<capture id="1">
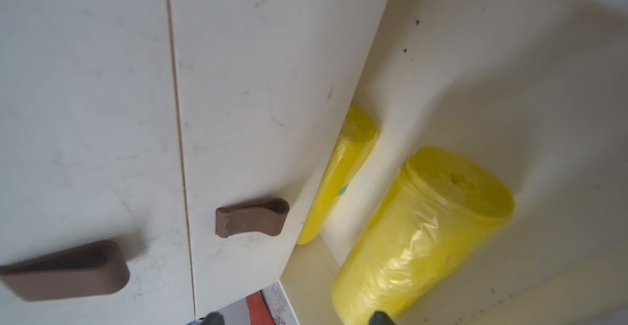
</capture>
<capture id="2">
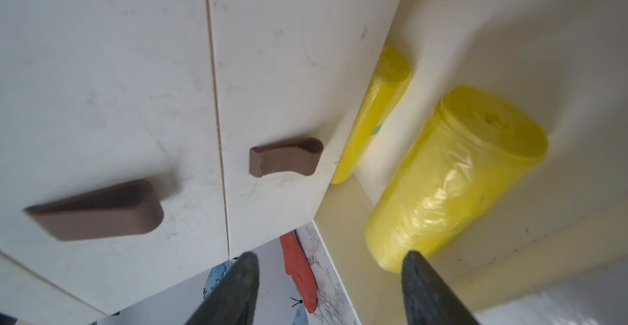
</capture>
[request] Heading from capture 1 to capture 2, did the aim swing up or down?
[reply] down
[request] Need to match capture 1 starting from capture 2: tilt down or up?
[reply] up
